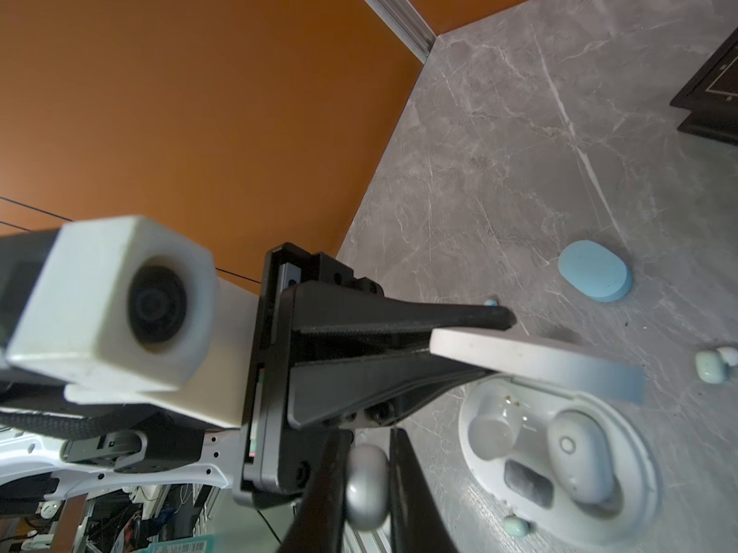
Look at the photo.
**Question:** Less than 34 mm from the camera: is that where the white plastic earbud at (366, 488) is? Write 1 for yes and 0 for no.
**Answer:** 0

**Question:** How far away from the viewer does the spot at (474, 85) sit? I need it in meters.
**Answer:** The depth is 0.515 m.

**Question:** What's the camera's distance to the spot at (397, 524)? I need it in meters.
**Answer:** 0.064 m.

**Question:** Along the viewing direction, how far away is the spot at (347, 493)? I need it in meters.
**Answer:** The camera is 0.075 m from the spot at (347, 493).

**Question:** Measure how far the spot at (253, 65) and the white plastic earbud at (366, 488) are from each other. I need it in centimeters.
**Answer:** Looks like 68.0 cm.

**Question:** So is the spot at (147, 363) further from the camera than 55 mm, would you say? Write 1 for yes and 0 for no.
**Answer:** 1

